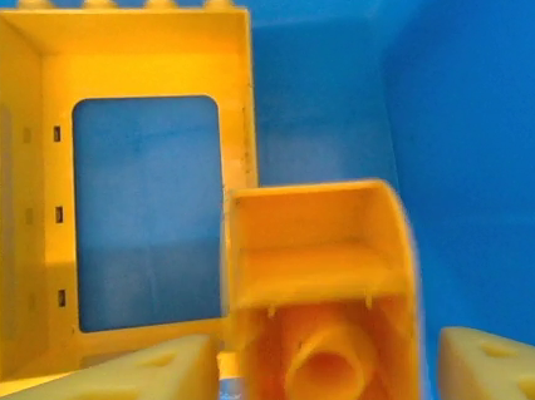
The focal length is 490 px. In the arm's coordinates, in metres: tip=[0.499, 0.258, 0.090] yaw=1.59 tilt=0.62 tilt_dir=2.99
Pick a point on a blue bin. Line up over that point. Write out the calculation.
Blue bin: pixel (491, 39)
Spot straight below the gripper: (327, 353)
Gap right in the picture: about 0.036 m
Gap up in the picture: about 0.063 m
Picture right, in the arm's axes = (cos(yaw), sin(yaw)) = (cos(1.59), sin(1.59)) = (-0.019, 1.000)
Picture up, in the arm's axes = (-sin(yaw), cos(yaw)) = (-1.000, -0.019)
Move = gap right * picture right + gap up * picture up = 0.036 * (-0.019, 1.000) + 0.063 * (-1.000, -0.019) = (-0.064, 0.035) m
New position = tip + move = (0.499, 0.258) + (-0.064, 0.035) = (0.435, 0.293) m
Length of the move = sqrt((-0.064)^2 + 0.035^2) = 0.073 m
Lined up before moving (within 0.02 m)? 0.073 >= 0.02, so no
